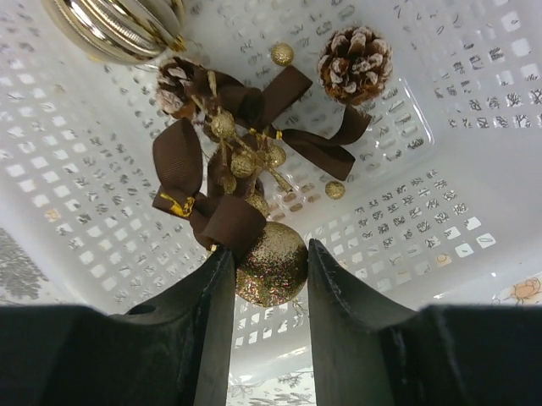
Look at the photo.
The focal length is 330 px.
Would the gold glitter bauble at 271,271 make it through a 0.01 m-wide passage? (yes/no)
no

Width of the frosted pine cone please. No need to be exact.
Somewhere near 0.04 m.

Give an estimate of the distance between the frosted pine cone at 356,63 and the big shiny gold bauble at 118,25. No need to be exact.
I'd say 0.13 m.

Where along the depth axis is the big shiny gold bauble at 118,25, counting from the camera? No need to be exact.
0.17 m.

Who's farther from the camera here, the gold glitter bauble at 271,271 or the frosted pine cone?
The more distant is the frosted pine cone.

